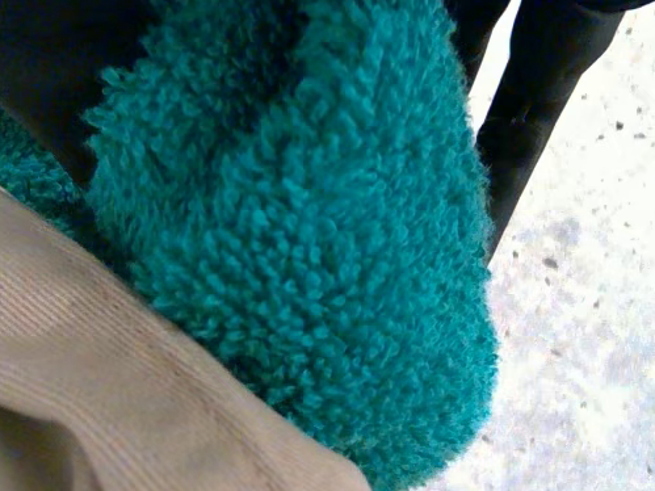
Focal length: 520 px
Taking depth into account, the spot at column 532, row 200 and the spot at column 440, row 481 are 10.5 inches apart.
In camera coordinates, the spot at column 575, row 202 has a depth of 19.2 inches.
The Euclidean distance from the spot at column 553, row 290 to the spot at column 596, row 322 measures 1.8 inches.
